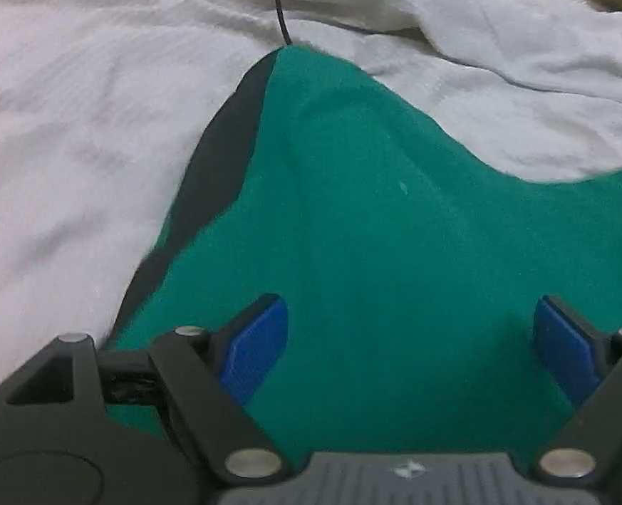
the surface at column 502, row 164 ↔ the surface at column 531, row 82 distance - 13 centimeters.
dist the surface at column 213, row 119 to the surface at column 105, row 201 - 8 centimeters.
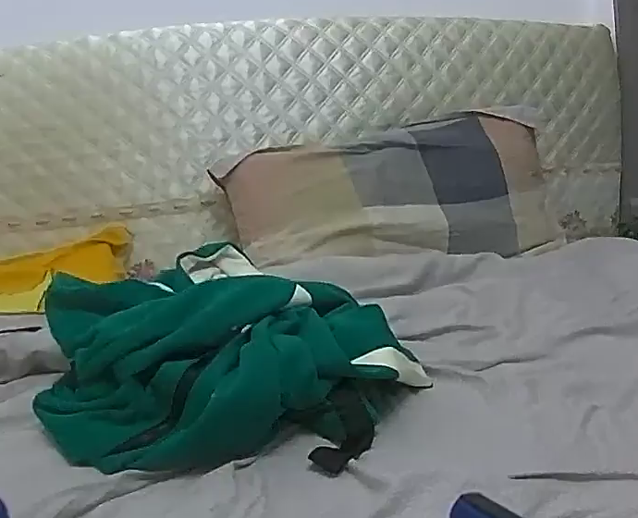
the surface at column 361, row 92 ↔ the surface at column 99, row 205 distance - 63 centimeters.
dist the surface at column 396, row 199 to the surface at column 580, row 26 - 76 centimeters.
